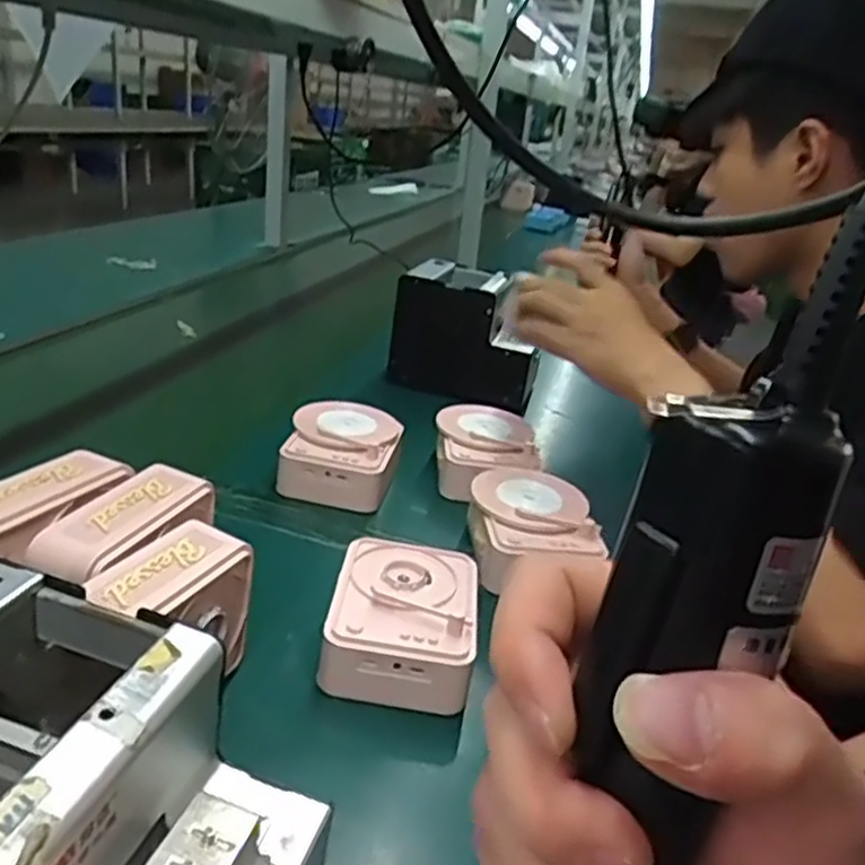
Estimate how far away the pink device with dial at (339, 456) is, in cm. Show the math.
Edge pixels: (280, 446), (394, 470)
True size ≈ 11.3 cm
Size in pixels = √((394 − 280)² + (470 − 446)²) = 116 px
Focal length ≈ 780 px
Distance = focal length × true size ÷ size in pixels = 780 × 11.3 ÷ 116 = 76.0 cm
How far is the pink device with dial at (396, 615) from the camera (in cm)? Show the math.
Edge pixels: (416, 544), (387, 707)
True size ≈ 11.4 cm
Size in pixels = √((416 − 387)² + (707 − 544)²) = 166 px
Distance = focal length × true size ÷ size in pixels = 780 × 11.4 ÷ 166 = 53.6 cm
